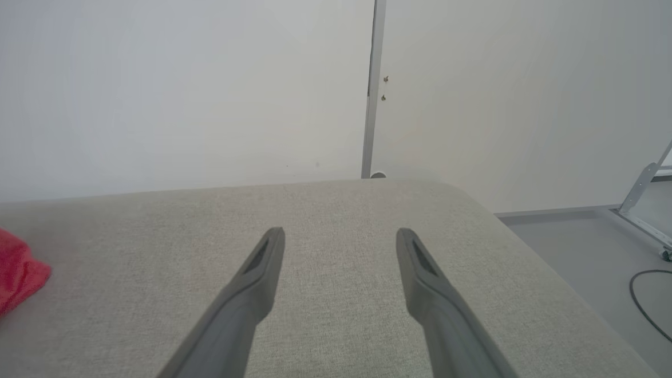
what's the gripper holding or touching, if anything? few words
nothing held between the fingers
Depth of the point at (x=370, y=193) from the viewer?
41.2 centimetres
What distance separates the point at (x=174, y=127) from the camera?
52.1 centimetres
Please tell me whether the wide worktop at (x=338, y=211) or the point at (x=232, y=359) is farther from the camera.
the wide worktop at (x=338, y=211)
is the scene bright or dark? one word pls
Bright
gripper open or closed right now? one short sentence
The gripper is open.
